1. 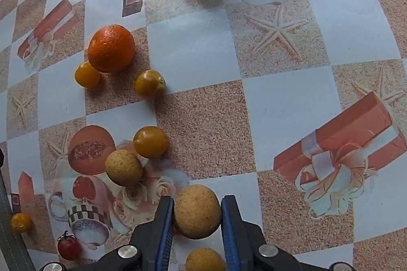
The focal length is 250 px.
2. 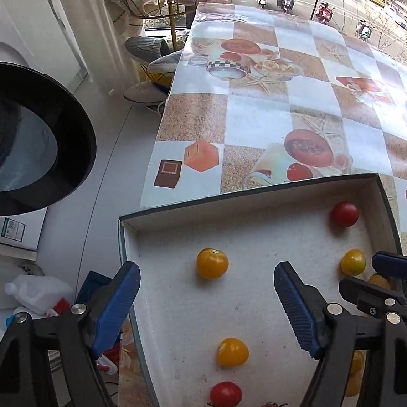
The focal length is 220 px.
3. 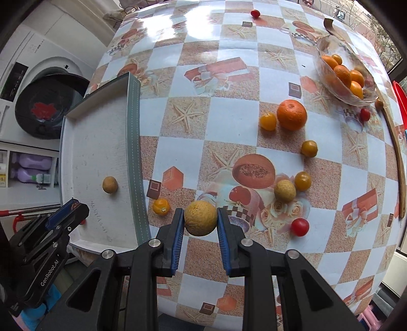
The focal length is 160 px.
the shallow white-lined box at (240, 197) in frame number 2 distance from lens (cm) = 15
